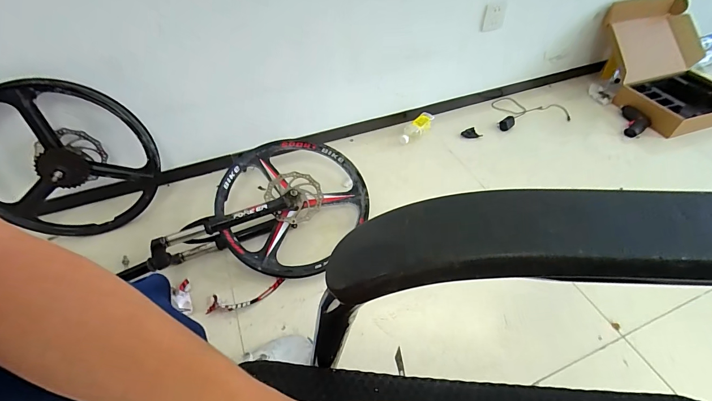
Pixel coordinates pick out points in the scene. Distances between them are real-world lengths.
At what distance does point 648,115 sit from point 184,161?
5.354 ft

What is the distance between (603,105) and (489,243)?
1.590 metres

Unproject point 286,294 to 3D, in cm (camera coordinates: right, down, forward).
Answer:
(-17.2, 23.2, 85.0)

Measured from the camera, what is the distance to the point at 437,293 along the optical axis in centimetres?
81.4

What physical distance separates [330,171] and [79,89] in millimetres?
678

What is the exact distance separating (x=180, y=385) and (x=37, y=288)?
11.7cm

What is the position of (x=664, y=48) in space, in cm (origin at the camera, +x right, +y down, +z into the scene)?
(127.5, -62.7, 141.8)

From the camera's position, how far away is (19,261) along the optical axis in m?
0.221

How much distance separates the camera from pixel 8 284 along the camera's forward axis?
0.698ft

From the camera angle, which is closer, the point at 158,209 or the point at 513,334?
the point at 513,334

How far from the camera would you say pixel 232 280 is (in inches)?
34.51

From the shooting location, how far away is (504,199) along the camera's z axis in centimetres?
17.3

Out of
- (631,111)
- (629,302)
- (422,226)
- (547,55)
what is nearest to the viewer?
(422,226)

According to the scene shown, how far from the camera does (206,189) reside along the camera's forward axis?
1.114 metres

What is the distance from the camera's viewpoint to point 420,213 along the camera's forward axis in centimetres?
18.5

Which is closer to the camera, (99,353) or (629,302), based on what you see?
(99,353)

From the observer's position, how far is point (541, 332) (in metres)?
0.800

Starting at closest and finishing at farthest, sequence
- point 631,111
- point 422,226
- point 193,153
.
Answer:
point 422,226
point 193,153
point 631,111

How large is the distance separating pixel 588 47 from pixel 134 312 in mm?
1783

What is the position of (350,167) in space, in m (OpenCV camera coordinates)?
(-0.016, -0.097, 1.023)

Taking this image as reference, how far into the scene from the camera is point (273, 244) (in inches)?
34.55

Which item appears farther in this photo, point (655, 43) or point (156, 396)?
point (655, 43)
